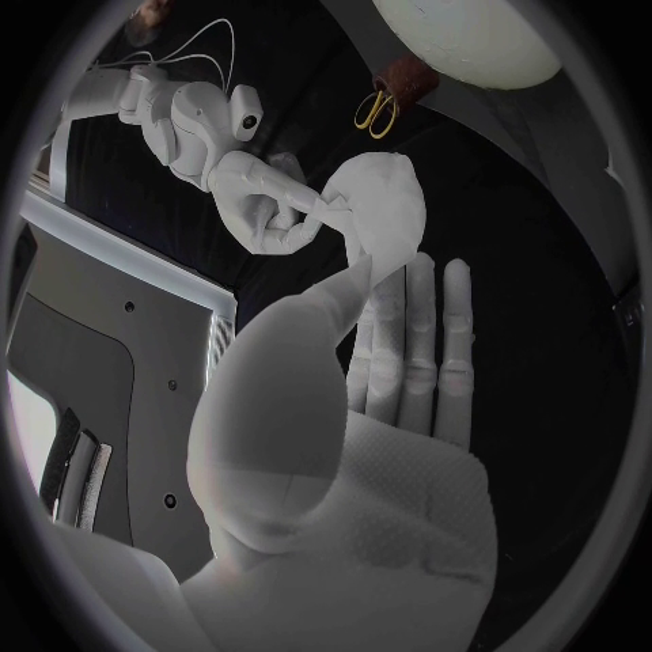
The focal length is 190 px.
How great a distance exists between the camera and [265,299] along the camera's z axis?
1233mm

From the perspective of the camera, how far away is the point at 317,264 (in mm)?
905

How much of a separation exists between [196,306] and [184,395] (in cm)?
61.9

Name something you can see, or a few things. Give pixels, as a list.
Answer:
- holder [409, 80]

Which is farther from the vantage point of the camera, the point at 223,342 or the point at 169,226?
the point at 223,342

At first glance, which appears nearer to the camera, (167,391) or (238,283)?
(167,391)

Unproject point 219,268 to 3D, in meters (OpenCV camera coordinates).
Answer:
(-0.973, -0.429, 1.459)

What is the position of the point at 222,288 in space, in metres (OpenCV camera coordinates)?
(-1.027, -0.306, 1.609)

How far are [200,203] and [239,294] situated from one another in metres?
0.821

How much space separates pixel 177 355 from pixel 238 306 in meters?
0.676

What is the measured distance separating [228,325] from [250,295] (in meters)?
0.344

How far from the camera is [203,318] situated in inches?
53.77

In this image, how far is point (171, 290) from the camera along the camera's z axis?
1.185 meters

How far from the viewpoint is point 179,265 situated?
129.0cm

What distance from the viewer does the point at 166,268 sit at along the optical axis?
1179mm

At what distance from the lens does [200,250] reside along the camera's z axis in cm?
125.2

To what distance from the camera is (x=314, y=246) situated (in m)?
0.948
